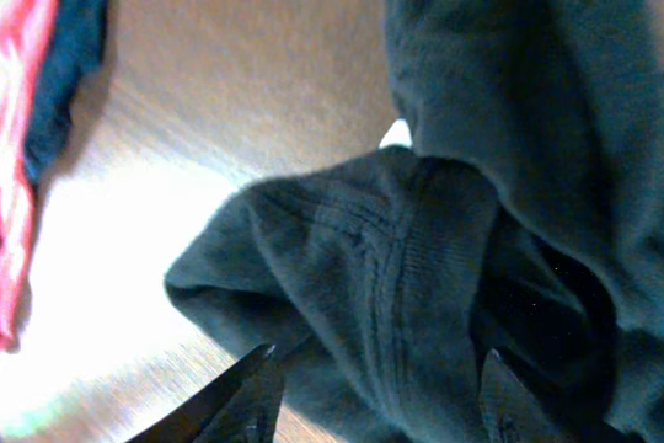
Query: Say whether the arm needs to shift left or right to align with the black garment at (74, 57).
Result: Left
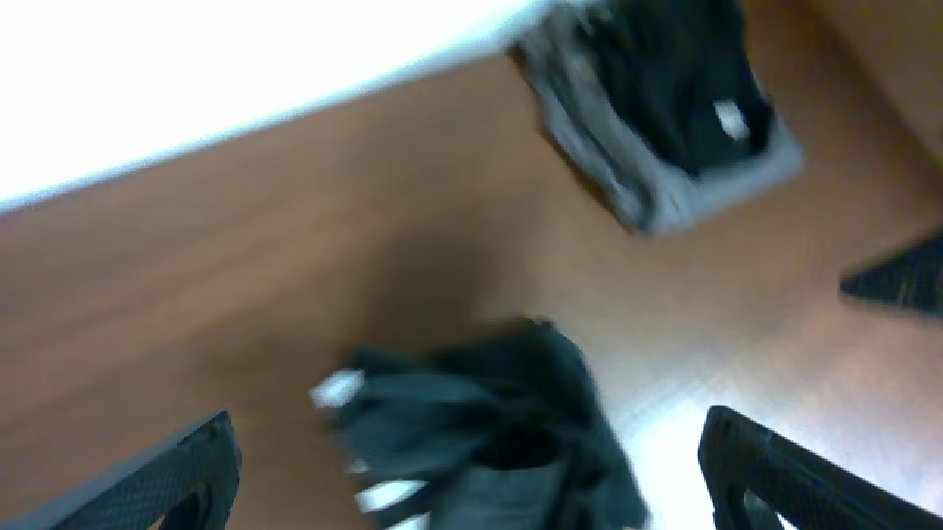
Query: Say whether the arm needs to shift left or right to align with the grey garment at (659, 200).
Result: Right
